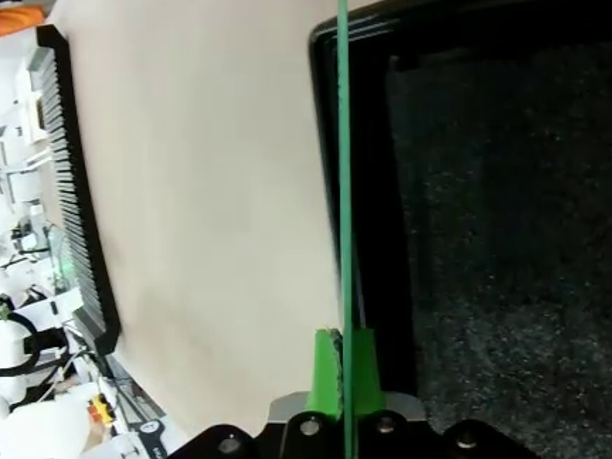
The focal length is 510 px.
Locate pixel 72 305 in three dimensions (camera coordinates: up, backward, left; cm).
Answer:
(-29.3, -182.2, 90.0)

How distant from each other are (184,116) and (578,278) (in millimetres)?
287

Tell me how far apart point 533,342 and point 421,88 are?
9.3 centimetres

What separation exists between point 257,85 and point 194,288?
209 mm

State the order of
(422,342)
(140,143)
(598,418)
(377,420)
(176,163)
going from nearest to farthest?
(377,420), (598,418), (422,342), (176,163), (140,143)

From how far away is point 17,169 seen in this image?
8.101 ft

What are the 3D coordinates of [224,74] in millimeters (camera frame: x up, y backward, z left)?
(91, -290, 49)

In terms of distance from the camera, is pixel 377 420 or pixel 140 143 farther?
pixel 140 143

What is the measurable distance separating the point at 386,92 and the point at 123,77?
0.35 meters

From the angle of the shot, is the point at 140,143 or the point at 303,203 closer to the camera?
the point at 303,203

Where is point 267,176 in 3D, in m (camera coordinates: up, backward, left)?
(0.029, -0.278, 0.021)

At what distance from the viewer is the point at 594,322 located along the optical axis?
132 millimetres

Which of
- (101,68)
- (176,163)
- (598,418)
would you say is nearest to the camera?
(598,418)

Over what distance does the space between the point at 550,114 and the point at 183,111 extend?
0.27 metres

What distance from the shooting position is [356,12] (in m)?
0.16

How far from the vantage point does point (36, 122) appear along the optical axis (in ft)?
6.14

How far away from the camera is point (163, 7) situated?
34.2 cm

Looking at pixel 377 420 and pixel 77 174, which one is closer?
pixel 377 420

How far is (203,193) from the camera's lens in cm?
35.3

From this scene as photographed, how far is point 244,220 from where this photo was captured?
1.024 ft

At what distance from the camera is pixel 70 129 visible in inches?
25.31

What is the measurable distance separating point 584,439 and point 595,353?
0.108ft

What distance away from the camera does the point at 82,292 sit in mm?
816
